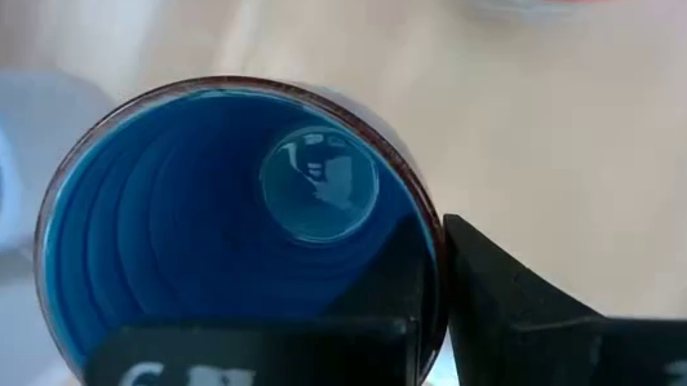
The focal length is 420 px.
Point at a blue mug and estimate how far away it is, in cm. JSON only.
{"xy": [233, 194], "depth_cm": 14.6}
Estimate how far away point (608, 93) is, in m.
0.230
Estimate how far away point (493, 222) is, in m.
0.249
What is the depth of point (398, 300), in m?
0.063
